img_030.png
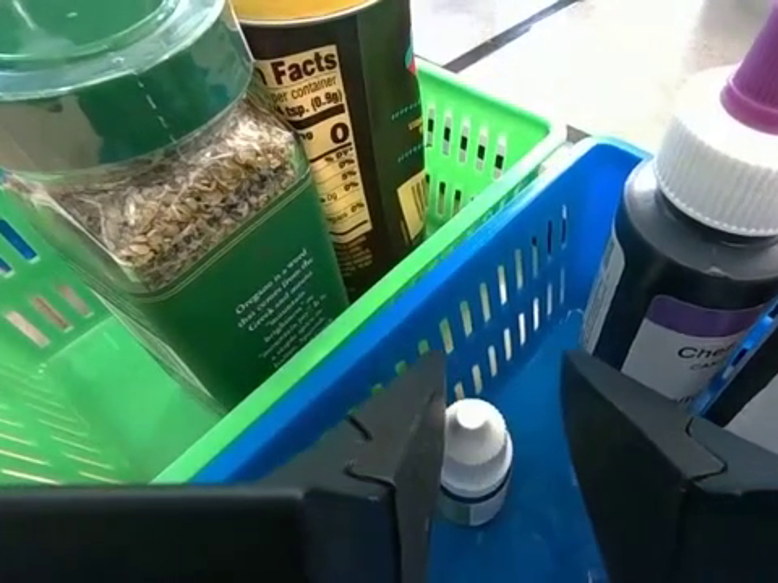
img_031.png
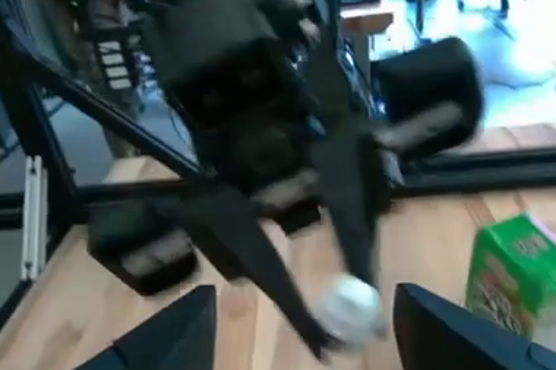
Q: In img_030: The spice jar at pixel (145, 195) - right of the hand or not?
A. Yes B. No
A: B
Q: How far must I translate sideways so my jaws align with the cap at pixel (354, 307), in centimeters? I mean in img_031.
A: Right 1.6 cm
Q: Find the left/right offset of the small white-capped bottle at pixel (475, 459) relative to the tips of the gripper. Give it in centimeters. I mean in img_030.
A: Left 0.8 cm
